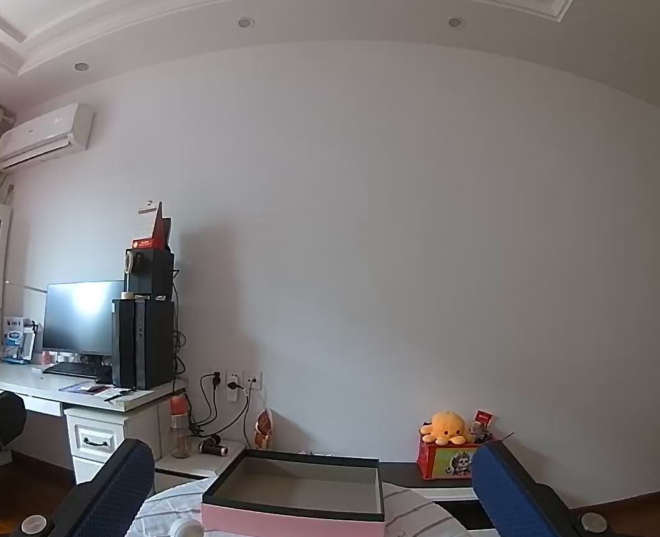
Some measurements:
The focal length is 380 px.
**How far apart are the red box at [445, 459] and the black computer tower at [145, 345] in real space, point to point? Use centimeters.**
My estimate is 129.1 cm.

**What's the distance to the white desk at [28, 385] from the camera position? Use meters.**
It's about 1.189 m away.

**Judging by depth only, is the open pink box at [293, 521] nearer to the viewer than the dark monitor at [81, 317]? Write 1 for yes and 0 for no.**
1

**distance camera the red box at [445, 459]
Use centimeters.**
133.9 cm from the camera.

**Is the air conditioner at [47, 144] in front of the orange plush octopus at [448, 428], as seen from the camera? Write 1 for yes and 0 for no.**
0

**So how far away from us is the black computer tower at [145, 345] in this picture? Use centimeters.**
About 136.6 cm from the camera.

